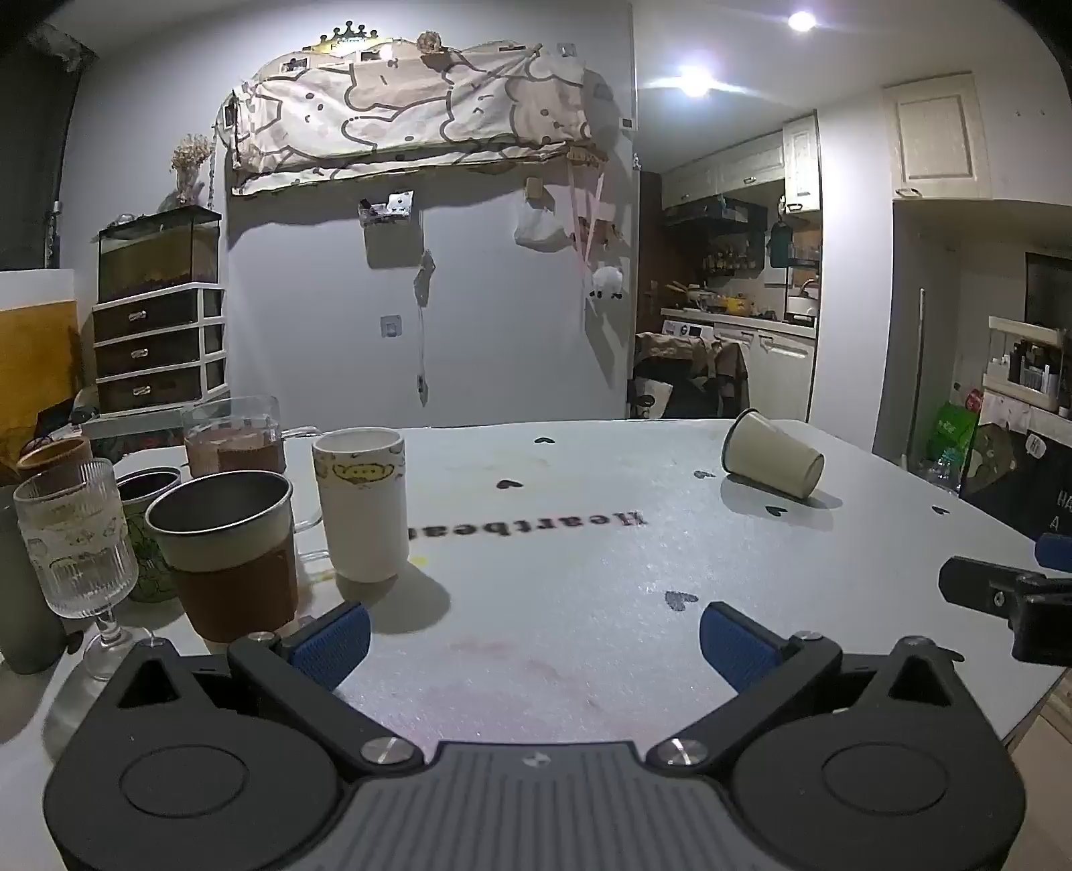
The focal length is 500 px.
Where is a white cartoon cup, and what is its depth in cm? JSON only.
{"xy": [362, 503], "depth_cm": 31.6}
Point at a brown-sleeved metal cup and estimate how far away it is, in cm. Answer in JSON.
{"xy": [225, 553], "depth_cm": 19.8}
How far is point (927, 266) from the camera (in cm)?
140.3
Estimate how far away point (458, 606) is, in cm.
32.9
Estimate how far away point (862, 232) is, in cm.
148.8
